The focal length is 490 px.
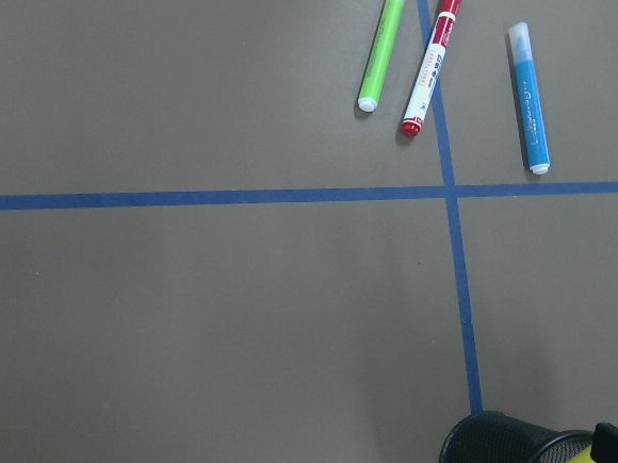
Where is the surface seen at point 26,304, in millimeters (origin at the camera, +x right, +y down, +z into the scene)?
(-185, 48, 325)

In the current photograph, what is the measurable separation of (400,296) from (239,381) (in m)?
0.133

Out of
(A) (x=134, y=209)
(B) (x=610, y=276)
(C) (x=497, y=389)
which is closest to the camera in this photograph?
(A) (x=134, y=209)

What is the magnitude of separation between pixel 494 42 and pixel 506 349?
0.864 feet

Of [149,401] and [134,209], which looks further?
[134,209]

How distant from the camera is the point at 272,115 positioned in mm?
381

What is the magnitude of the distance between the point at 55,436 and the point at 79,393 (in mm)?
29

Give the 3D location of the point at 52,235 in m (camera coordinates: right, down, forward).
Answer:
(-0.173, 0.003, 0.336)

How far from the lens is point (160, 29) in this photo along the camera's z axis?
14.86 inches

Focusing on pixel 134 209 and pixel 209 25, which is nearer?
pixel 134 209

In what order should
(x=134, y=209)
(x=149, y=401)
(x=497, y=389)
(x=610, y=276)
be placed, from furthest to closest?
(x=610, y=276), (x=497, y=389), (x=134, y=209), (x=149, y=401)

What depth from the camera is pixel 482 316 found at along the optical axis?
0.382 metres

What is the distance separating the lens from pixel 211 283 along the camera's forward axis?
0.349 m

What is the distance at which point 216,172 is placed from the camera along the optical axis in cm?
36.5

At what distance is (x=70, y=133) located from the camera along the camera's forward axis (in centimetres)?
35.1

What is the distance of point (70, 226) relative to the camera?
13.37 inches

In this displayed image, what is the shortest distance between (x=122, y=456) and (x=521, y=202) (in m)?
0.353

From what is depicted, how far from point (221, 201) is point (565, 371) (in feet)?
0.982

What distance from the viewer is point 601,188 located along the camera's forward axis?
1.393 ft

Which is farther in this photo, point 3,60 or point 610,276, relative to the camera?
point 610,276

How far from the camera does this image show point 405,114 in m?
0.402

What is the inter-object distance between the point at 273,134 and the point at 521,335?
249 mm

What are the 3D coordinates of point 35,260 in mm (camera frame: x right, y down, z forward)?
(-182, 19, 331)
